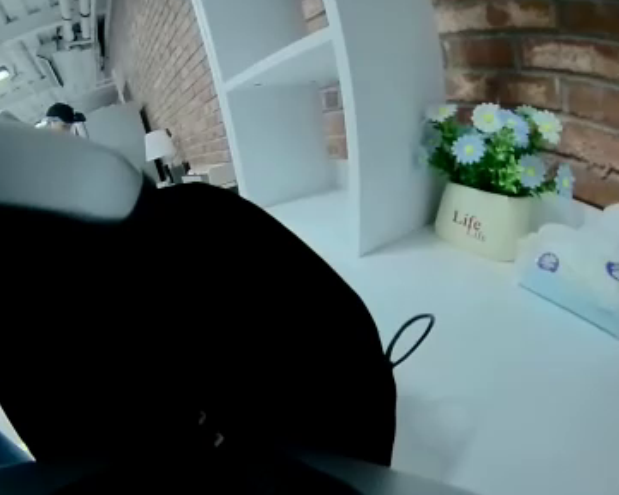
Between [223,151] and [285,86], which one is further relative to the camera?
[223,151]

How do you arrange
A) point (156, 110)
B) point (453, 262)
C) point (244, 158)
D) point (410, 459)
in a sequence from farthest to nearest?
1. point (156, 110)
2. point (244, 158)
3. point (453, 262)
4. point (410, 459)

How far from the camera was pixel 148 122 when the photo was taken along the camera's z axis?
197.8cm

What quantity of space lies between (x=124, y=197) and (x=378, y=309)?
0.787 feet

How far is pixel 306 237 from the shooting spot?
40.5cm

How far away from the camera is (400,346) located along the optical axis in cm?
21.1

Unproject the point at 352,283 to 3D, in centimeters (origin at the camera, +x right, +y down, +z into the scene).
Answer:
(4.7, 3.8, 29.3)

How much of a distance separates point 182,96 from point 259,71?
1276mm

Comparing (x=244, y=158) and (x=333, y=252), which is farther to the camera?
(x=244, y=158)

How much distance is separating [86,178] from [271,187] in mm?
509

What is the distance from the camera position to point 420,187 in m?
0.395

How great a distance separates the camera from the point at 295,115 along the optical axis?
536 mm

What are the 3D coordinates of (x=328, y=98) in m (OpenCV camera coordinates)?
(0.061, -0.358, 0.631)

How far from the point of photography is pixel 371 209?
33.0cm

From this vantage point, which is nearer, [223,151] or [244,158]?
[244,158]

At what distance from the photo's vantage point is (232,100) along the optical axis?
44.6 cm

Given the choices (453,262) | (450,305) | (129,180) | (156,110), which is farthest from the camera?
(156,110)

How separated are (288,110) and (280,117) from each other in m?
0.025

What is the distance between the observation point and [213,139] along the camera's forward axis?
1212 millimetres

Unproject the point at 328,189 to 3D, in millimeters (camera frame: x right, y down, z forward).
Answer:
(45, -132, 621)

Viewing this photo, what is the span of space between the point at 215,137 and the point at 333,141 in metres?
0.771

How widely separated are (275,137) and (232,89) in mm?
127

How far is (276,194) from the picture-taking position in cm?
55.4
